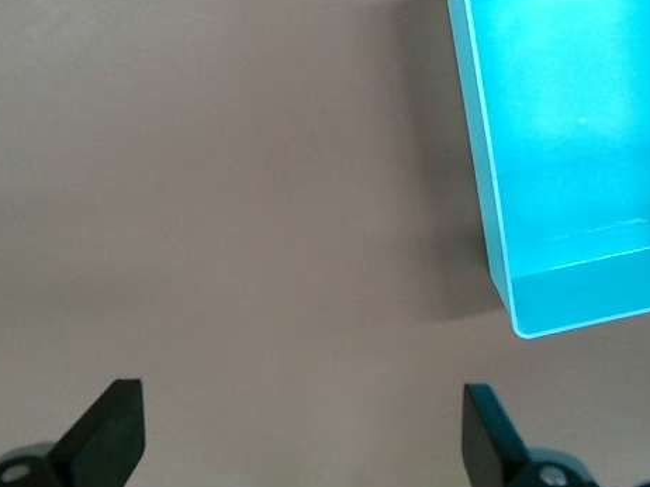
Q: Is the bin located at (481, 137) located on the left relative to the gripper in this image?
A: Nope.
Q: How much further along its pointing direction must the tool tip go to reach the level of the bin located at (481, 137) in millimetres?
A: 308 millimeters.
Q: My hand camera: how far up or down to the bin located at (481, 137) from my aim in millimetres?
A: Up by 74 millimeters.
